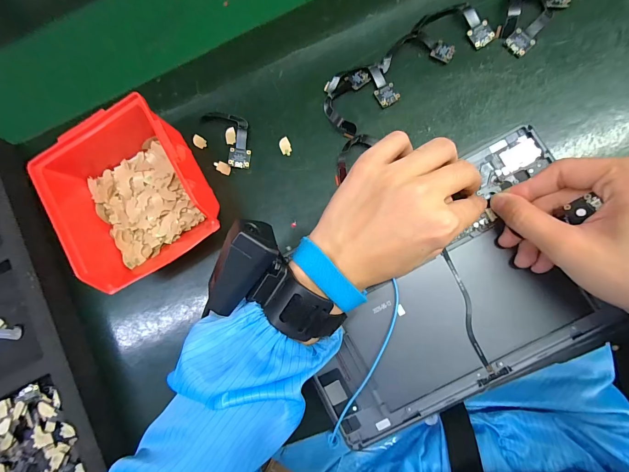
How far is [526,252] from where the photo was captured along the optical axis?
0.784 ft

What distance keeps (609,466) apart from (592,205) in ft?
0.988

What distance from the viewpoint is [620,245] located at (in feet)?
0.600

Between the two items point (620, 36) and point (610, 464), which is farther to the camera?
point (610, 464)

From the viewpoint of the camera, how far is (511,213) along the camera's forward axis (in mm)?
229

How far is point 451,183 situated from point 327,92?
0.557ft

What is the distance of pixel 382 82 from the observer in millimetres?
297

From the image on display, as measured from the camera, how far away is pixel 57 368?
0.286 metres

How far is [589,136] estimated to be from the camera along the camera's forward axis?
0.272 m

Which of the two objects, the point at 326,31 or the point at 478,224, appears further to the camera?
the point at 326,31

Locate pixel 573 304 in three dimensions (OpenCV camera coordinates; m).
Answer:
(0.206, 0.055, 0.246)

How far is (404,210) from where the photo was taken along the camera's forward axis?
0.189 m

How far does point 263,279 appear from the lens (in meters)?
0.218

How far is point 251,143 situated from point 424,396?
27.7 cm

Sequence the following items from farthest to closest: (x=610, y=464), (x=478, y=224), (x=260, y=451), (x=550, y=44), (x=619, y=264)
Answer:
1. (x=610, y=464)
2. (x=550, y=44)
3. (x=478, y=224)
4. (x=260, y=451)
5. (x=619, y=264)

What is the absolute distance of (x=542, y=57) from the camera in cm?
28.4

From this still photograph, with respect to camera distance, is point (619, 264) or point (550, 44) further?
point (550, 44)

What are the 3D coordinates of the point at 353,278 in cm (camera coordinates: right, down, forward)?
(2.7, 2.9, 21.7)

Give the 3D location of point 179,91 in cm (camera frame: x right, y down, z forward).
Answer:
(-14.0, -14.9, 32.1)

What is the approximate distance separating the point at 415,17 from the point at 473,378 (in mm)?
328

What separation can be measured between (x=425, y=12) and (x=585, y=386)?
460 millimetres

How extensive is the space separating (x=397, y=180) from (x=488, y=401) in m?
0.341

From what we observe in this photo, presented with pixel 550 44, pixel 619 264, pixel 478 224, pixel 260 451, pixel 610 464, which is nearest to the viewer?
pixel 619 264
